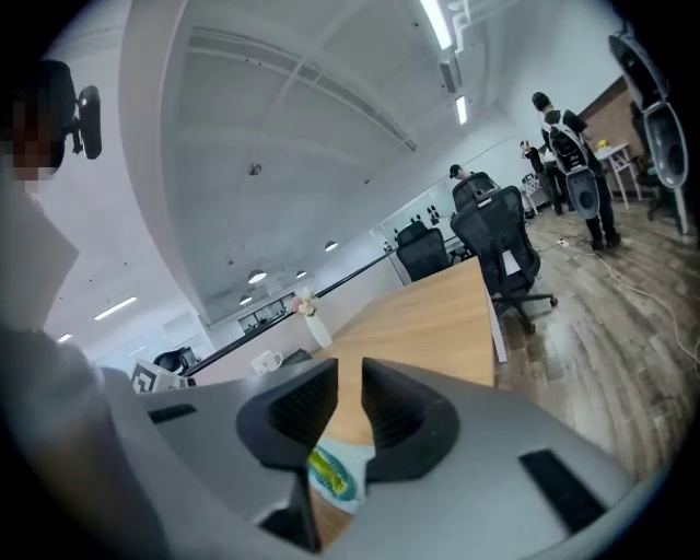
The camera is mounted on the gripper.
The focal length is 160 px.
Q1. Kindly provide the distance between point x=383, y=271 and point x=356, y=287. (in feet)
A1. About 1.4 ft

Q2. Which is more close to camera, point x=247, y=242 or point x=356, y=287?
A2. Point x=356, y=287

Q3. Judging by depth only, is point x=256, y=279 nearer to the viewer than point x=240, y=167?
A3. No

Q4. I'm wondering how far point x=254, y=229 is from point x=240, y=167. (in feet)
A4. About 6.4 ft

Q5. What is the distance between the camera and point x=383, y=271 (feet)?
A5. About 5.0 ft

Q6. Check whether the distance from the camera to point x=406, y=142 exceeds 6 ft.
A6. Yes

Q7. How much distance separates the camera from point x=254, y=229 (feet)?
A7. About 12.9 ft

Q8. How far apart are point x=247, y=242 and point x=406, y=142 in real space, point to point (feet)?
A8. About 17.2 ft

